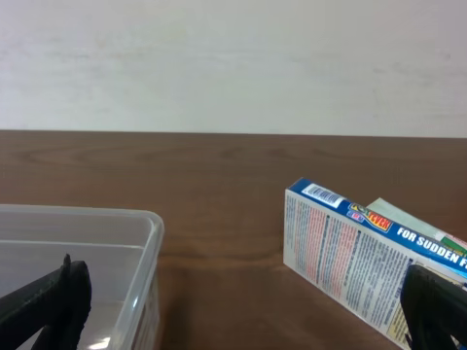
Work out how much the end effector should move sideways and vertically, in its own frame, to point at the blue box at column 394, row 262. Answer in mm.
Right: 106 millimeters; down: 80 millimeters.

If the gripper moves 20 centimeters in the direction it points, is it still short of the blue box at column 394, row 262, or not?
No.

